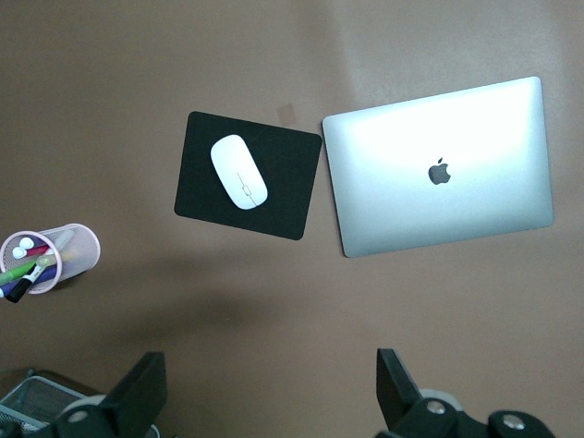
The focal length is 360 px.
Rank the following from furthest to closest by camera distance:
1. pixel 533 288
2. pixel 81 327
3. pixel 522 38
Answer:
pixel 81 327 → pixel 533 288 → pixel 522 38

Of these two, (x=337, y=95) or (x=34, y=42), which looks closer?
(x=337, y=95)

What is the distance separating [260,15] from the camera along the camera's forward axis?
20.24 inches

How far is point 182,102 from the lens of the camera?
0.541m

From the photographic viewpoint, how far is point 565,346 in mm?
529

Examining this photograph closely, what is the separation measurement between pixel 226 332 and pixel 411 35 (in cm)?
52.5

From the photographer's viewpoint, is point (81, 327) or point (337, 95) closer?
point (337, 95)

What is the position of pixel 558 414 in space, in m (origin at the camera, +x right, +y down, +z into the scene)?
(0.413, 0.303, 0.544)

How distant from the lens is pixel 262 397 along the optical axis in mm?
589

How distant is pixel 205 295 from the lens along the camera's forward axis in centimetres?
57.6

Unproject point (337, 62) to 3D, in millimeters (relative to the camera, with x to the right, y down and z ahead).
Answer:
(65, -224, 512)

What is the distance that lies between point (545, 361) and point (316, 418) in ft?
1.207

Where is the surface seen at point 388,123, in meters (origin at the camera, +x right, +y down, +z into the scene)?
(0.137, -0.136, 0.508)

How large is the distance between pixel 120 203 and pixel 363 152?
0.387 meters

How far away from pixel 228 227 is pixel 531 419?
0.494 m

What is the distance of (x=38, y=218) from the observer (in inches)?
23.17

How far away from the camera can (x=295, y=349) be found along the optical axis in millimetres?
573

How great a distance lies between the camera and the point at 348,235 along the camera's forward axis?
53.5 cm

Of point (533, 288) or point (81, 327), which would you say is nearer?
point (533, 288)

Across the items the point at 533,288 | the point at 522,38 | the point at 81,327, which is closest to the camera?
the point at 522,38

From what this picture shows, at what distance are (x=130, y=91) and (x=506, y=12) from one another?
0.548 m

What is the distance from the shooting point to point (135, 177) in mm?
563

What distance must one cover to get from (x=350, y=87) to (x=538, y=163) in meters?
0.285
